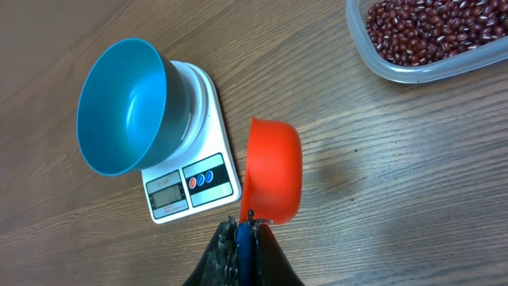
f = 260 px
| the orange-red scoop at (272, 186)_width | 30 mm |
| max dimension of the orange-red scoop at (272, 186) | 53 mm |
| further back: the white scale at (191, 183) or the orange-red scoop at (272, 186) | The white scale |
